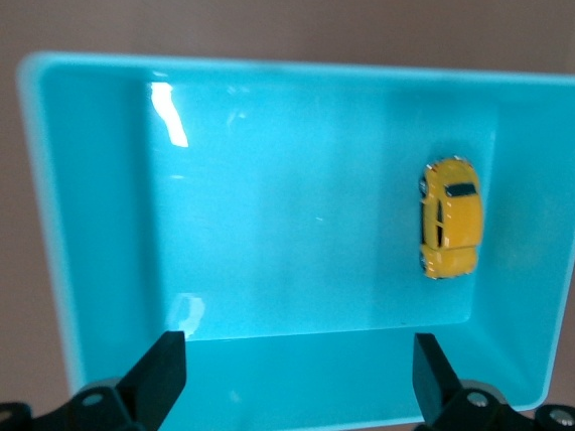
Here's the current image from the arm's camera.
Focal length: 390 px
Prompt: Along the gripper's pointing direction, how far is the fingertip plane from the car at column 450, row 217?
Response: Around 14.0 centimetres

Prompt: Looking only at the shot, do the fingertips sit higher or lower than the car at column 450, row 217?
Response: Lower

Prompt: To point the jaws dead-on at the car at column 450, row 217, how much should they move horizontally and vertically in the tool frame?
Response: Right 10.7 centimetres, then up 3.2 centimetres

